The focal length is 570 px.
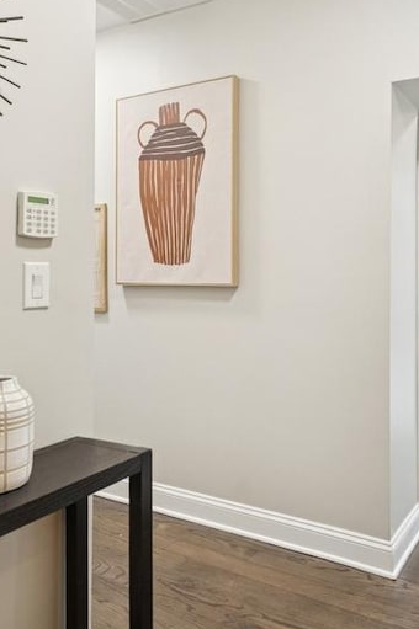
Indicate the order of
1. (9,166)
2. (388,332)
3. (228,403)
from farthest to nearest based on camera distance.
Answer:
(228,403) > (388,332) > (9,166)

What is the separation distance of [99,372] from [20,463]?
2.03 metres

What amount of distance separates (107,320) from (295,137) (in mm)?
1468

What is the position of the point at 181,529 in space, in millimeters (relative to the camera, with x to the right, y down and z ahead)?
(-121, 1035, 2971)

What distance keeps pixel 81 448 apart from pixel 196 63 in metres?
2.07

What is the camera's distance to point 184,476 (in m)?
3.09

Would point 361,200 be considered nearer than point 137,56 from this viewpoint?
Yes

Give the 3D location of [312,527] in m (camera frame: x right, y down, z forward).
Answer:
(0.47, 0.95, 2.68)

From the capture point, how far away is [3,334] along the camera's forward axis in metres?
1.56

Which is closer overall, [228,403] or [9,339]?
[9,339]

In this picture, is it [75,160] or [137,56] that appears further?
[137,56]

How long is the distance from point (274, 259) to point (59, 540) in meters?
1.49

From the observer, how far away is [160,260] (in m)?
3.02

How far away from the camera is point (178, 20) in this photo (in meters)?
2.92

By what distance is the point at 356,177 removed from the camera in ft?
7.95

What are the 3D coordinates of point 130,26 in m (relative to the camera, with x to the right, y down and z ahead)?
(-0.44, -1.62, 3.10)

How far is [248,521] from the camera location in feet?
9.42

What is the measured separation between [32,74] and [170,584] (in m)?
1.99

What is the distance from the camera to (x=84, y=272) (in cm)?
178

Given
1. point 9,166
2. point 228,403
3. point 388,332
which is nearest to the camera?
point 9,166

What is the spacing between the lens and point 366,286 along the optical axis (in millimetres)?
2442

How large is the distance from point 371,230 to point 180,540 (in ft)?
5.55

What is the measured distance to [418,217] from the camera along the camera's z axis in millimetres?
2705
